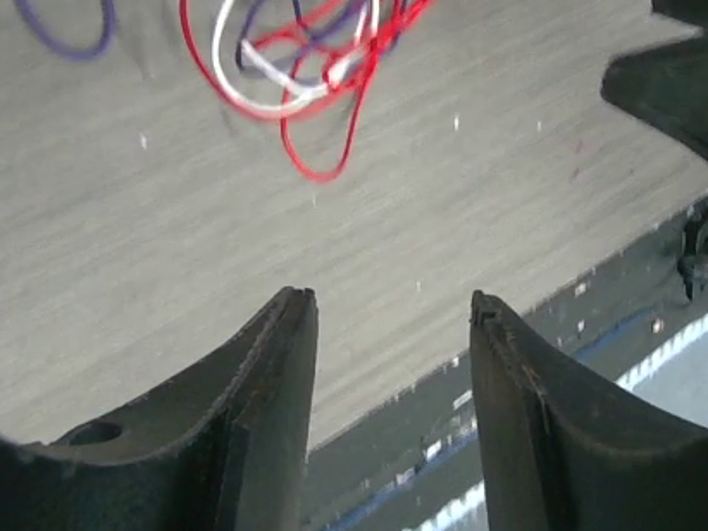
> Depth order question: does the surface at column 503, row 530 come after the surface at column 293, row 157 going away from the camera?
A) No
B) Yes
A
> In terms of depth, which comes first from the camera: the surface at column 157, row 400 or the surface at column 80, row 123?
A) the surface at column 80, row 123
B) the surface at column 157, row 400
B
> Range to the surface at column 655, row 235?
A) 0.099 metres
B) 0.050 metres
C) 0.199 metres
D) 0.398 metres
D
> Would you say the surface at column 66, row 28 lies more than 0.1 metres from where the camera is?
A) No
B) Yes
B
